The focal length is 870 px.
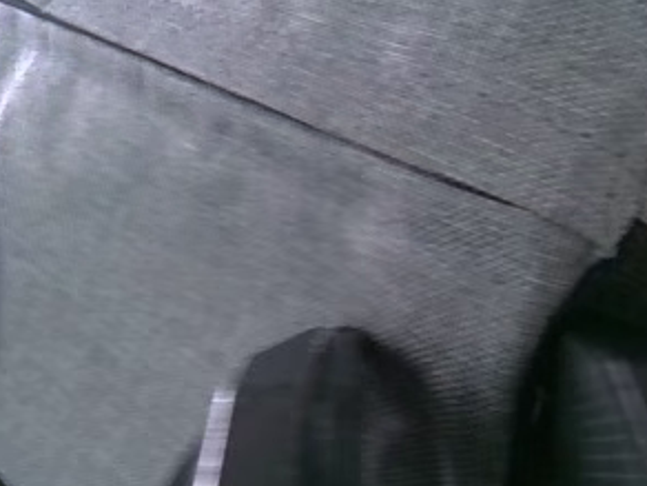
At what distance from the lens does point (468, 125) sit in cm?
9.5

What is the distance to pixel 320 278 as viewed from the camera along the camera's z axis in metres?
0.109

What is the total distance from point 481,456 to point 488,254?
0.021 metres

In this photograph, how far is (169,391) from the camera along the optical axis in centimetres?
13.5

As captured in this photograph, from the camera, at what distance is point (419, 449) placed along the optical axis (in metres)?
0.095

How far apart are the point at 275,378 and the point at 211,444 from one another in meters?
0.012

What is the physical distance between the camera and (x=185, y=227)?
135 mm

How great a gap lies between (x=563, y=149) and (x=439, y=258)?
1.8 cm

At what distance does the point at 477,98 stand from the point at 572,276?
0.89 inches

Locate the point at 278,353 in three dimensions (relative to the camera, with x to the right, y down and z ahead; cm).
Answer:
(-0.5, 1.2, 9.1)

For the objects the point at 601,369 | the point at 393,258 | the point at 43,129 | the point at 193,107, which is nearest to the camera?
the point at 601,369

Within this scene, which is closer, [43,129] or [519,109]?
[519,109]

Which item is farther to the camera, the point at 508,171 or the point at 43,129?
the point at 43,129

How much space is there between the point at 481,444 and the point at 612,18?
0.045 metres

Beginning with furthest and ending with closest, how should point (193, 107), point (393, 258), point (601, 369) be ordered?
point (193, 107), point (393, 258), point (601, 369)

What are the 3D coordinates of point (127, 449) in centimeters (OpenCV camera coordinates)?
(-3.2, 3.4, 14.4)

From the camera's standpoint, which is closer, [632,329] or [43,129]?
[632,329]

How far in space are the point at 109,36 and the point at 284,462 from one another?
11.4cm

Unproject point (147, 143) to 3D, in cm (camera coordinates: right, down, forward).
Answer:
(-2.9, -1.6, 14.6)

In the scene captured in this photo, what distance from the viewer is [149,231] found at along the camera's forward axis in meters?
0.143

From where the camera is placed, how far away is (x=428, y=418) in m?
0.094

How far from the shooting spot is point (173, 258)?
137 millimetres

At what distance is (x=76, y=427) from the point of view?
0.157 m
